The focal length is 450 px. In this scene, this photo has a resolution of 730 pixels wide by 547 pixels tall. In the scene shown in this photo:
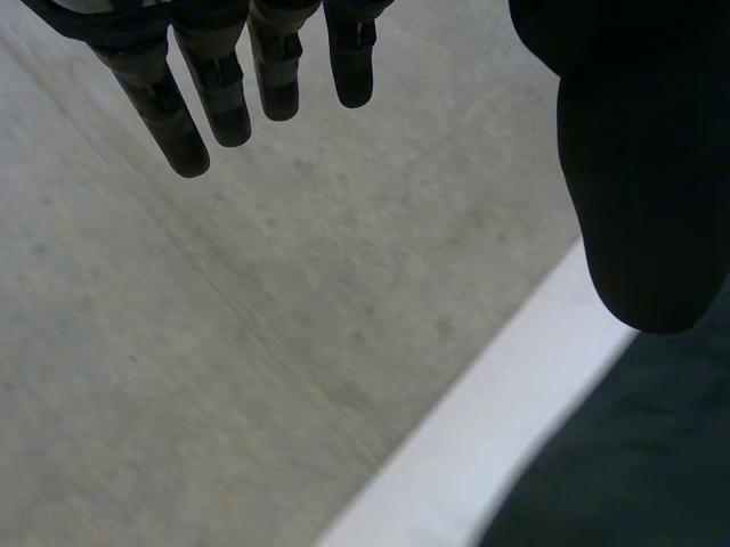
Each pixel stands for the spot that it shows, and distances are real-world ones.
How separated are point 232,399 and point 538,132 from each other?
2.400ft

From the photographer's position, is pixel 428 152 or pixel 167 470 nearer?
pixel 167 470

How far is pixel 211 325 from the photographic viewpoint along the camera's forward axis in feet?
1.879

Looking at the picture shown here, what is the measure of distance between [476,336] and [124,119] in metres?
0.595

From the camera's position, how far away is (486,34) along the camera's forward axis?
34.91 inches

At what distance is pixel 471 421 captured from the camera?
1.693 feet

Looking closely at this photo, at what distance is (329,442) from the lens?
0.583 meters

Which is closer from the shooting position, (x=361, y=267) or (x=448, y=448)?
(x=448, y=448)

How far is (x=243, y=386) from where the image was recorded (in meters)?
0.566

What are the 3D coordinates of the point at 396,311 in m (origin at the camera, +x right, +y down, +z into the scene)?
(0.045, 0.051, 0.665)

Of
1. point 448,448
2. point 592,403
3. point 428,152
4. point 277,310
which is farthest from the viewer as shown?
point 428,152

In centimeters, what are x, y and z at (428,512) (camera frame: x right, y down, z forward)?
(5.9, 22.2, 41.9)

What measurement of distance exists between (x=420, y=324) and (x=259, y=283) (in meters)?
0.243

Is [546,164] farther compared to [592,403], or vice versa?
[546,164]

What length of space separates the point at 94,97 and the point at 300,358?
1.473ft

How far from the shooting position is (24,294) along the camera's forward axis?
0.512 metres

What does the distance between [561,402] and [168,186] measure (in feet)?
1.774

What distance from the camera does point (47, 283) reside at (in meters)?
0.523

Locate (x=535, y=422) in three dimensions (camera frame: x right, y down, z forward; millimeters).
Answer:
(157, 134, 413)

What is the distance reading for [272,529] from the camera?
535mm

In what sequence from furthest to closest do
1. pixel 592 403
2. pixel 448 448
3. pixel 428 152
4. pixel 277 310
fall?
pixel 428 152 > pixel 277 310 > pixel 448 448 > pixel 592 403

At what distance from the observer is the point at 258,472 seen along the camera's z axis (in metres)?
0.546

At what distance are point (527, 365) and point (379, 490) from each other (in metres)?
0.237
